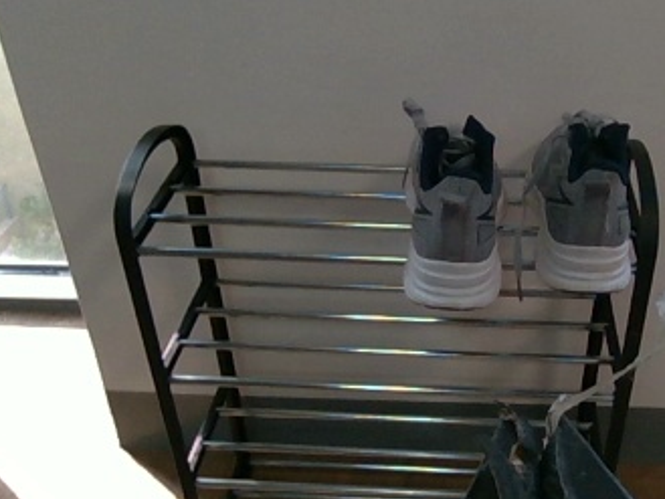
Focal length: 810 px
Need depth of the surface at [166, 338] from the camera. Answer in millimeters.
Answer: 1101 millimeters.
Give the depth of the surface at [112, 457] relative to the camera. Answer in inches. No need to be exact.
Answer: 47 inches.
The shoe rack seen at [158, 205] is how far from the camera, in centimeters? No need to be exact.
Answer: 81 centimeters.
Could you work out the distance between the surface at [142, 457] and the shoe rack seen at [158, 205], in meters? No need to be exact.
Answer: 0.51 meters.
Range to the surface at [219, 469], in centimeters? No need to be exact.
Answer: 114 centimeters.
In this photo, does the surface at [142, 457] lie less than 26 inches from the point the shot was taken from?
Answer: Nope.
